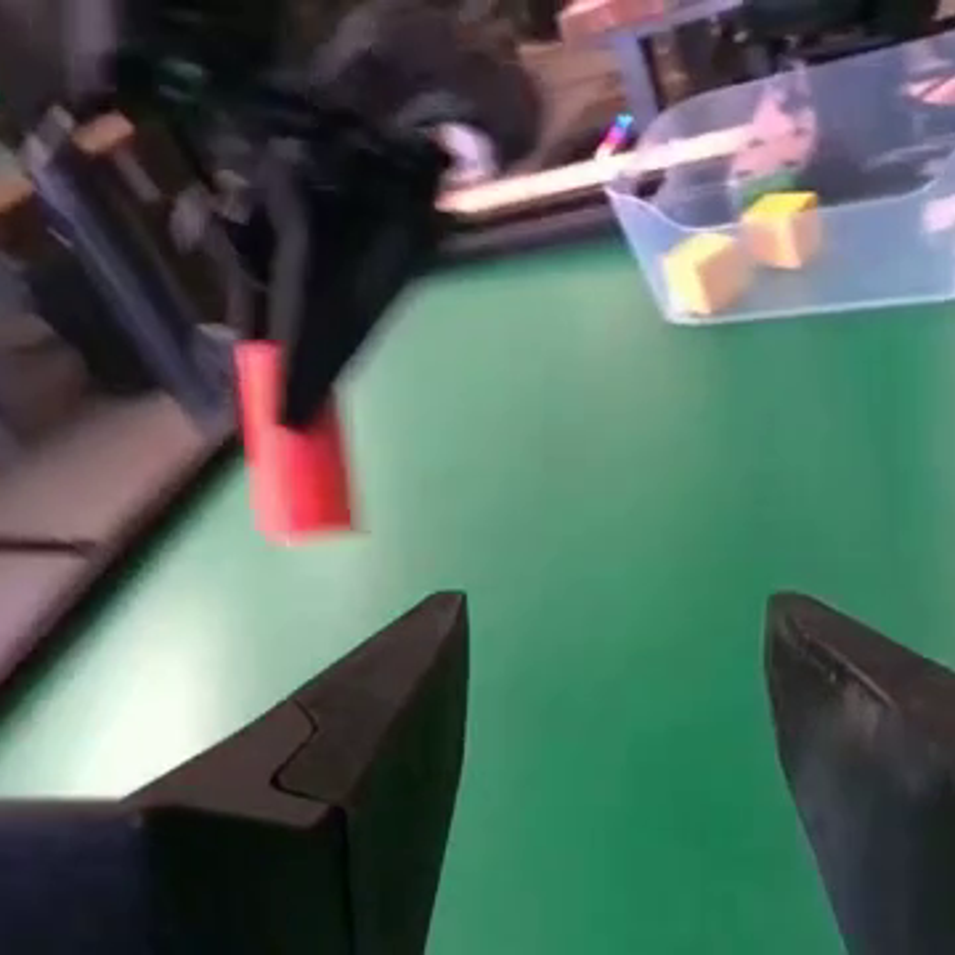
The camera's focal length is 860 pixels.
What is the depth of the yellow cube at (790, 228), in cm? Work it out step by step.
True size ≈ 3.5 cm
Edge pixels: (744, 237), (819, 224)
Size in the image = √((819 - 744)² + (237 - 224)²) = 76 px
Distance from the camera = focal length · true size / size in the image = 860 · 3.5 / 76 = 39.6 cm
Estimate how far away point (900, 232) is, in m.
0.383
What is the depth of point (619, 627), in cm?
31.3
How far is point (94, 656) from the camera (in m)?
0.425
